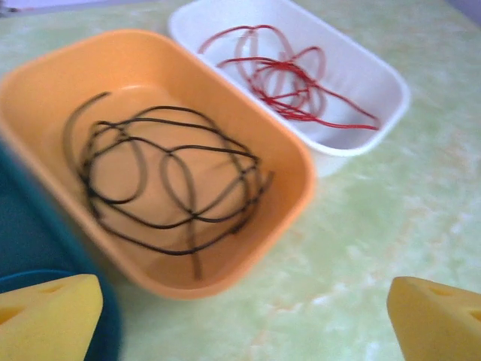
The white tray at (376, 75) and the teal tray at (30, 241) differ in distance from the gripper's fingertips, and the farther object is the white tray.
Relative to the white tray at (376, 75), the orange tray at (293, 162) is, in the camera's directions, 0.110 metres to the left, 0.103 metres down and 0.086 metres back.
